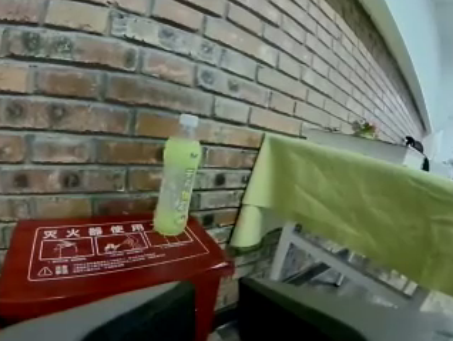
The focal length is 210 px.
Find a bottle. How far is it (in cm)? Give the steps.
Pixel: (183, 149)
Edge pixels: (169, 234), (188, 114)
Size in pixels = sqrt((188 - 169)**2 + (234 - 114)**2) = 121 px
True size ~ 21.4 cm
Distance from the camera = focal length * true size / size in pixels = 210 * 21.4 / 121 = 37.1 cm
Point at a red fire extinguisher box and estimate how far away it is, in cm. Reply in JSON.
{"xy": [59, 266], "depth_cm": 25.5}
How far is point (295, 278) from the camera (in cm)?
95.9
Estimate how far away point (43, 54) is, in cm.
28.0
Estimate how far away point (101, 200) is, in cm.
40.6
